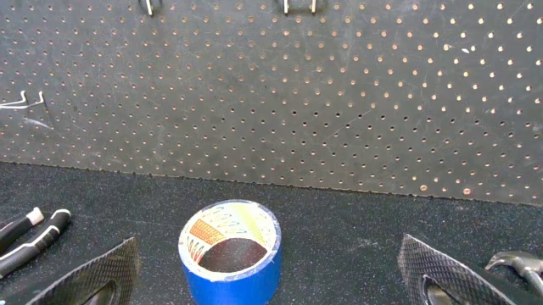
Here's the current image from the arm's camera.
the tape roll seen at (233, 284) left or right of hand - Left.
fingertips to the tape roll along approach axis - 0.060 m.
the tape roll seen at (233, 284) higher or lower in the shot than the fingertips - Lower.
